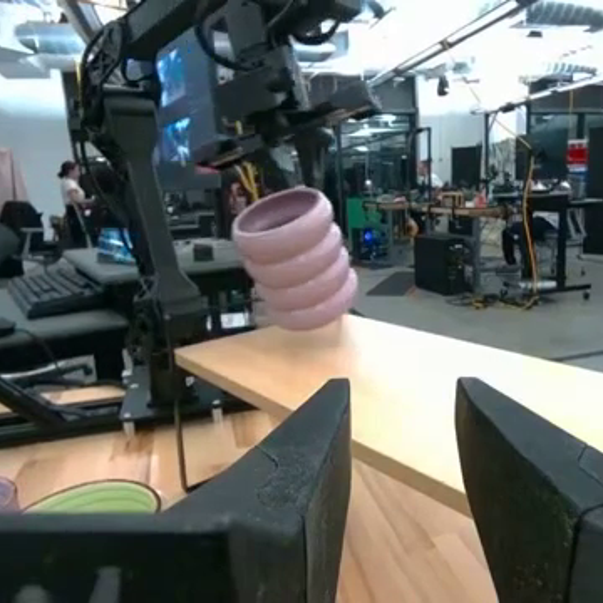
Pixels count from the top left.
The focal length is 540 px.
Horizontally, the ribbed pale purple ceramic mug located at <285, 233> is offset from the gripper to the left.
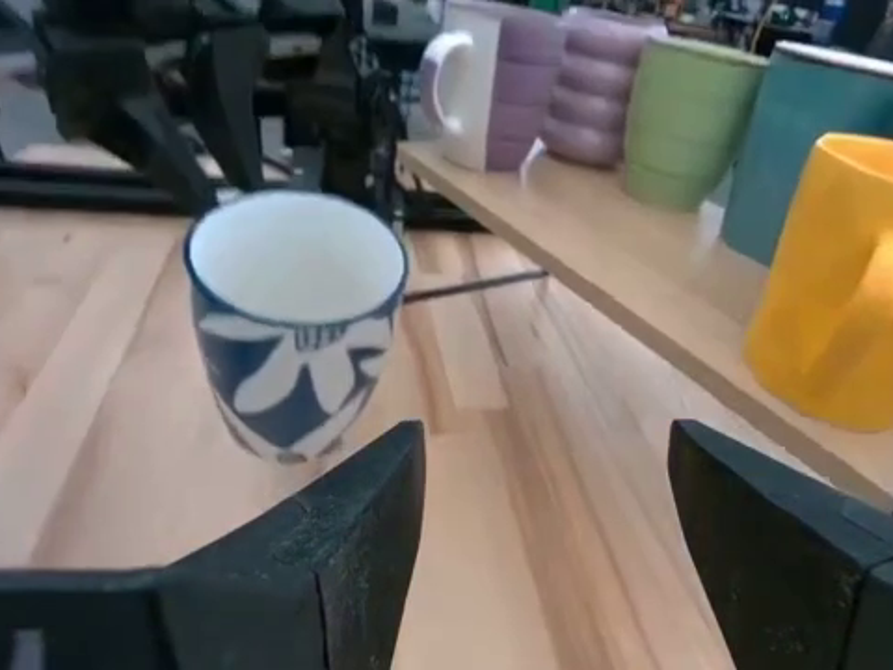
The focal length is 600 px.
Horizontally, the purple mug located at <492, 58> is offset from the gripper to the left.
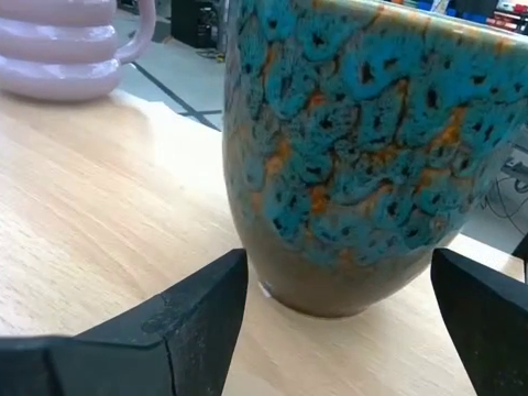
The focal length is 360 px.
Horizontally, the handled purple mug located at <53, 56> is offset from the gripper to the left.
